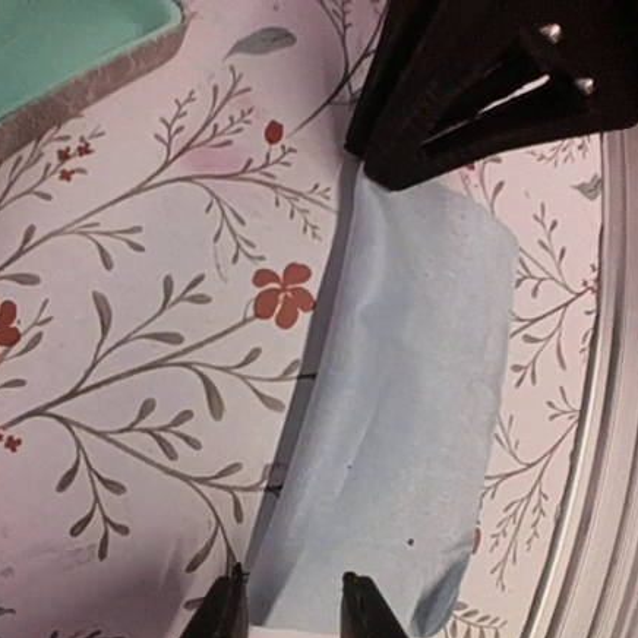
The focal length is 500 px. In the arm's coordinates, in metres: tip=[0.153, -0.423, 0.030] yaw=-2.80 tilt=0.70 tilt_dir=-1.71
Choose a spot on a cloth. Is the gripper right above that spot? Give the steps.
Cloth: at (379, 496)
Going straight down, the gripper lands at: (258, 566)
Offset right in the image ≈ 0.034 m
Offset up in the image ≈ 0.016 m
Image right, in the arm's axes = (cos(yaw), sin(yaw)) = (cos(-2.80), sin(-2.80)) = (-0.942, -0.335)
Image up, in the arm's axes = (-sin(yaw), cos(yaw)) = (0.335, -0.942)
Move = offset right × image right + offset up × image up = 0.034 × (-0.942, -0.335) + 0.016 × (0.335, -0.942) = (-0.027, -0.026) m
New position = tip + move = (0.153, -0.423) + (-0.027, -0.026) = (0.126, -0.449) m
Distance to move = √((-0.027)² + (-0.026)²) = 0.037 m
Lined up (within 0.02 m)? 0.037 ≥ 0.02, so no
